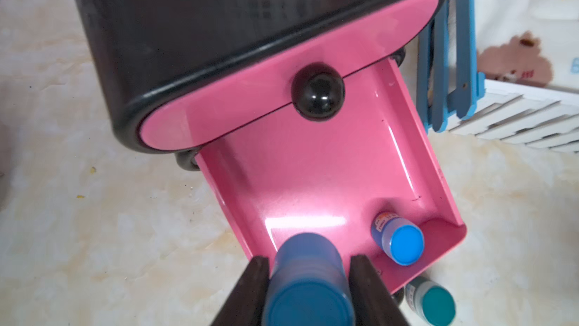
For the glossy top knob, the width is 1.1 inches.
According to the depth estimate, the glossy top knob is 4.8 inches from the camera.
